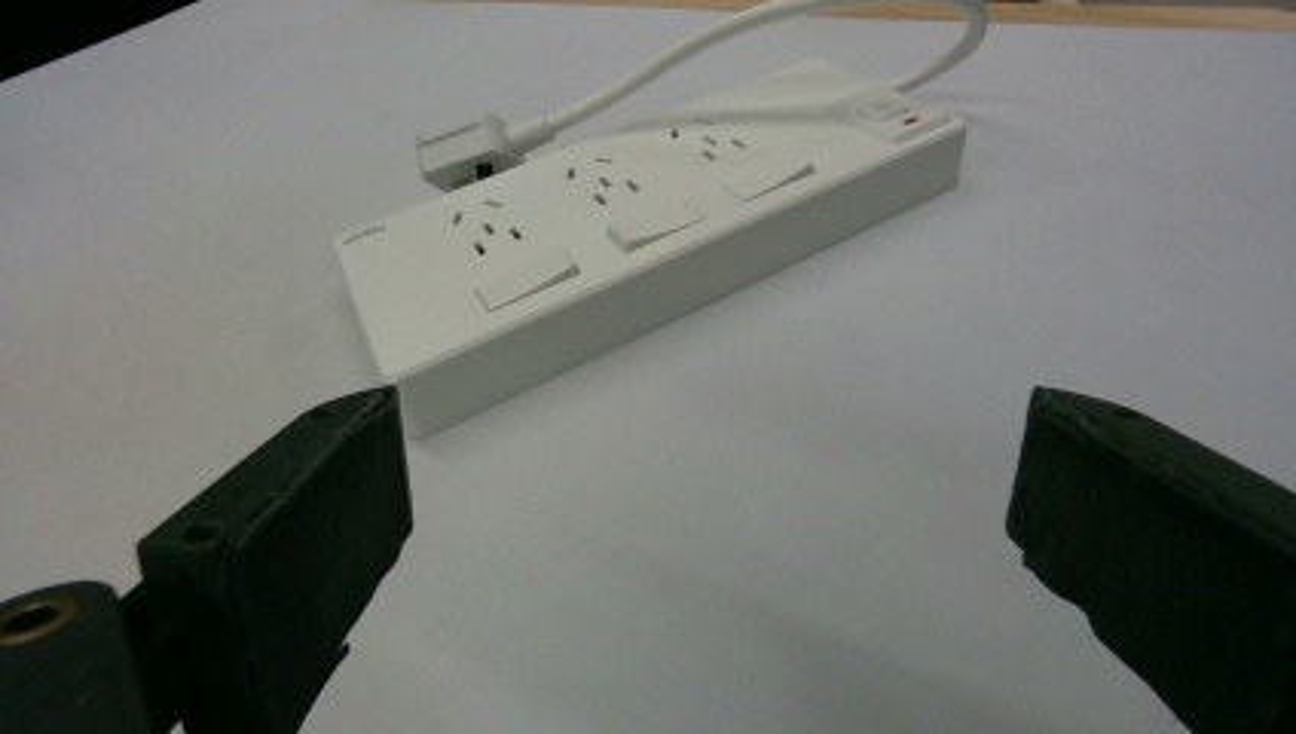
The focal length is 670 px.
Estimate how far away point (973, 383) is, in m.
0.18
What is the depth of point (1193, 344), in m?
0.18
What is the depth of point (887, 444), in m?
0.17
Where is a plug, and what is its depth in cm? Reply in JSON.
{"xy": [478, 148], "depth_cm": 24.8}
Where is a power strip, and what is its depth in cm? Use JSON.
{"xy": [515, 276], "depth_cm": 19.8}
